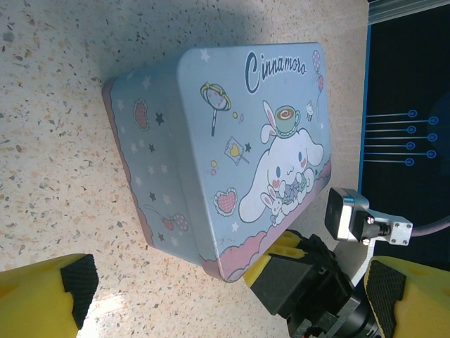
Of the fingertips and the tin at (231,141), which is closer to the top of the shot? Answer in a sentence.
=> The tin at (231,141) is closer to the top edge than the fingertips.
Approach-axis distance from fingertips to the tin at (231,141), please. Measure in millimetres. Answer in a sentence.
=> The fingertips would draw level with the tin at (231,141) after a forward move of 71 millimetres.
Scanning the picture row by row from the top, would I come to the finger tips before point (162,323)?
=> Yes.
